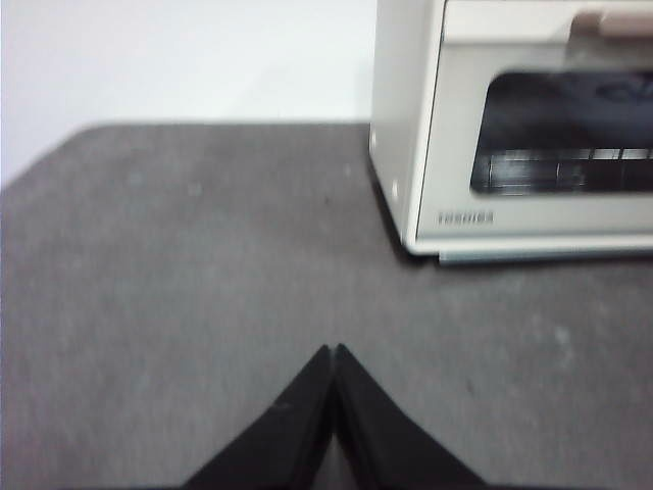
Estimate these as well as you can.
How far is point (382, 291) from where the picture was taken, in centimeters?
35.5 cm
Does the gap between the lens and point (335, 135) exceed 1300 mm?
no
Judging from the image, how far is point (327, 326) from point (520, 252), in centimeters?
16.2 cm
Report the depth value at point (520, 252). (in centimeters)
35.9 cm
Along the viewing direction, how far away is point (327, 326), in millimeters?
322 mm
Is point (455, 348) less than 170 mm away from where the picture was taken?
no
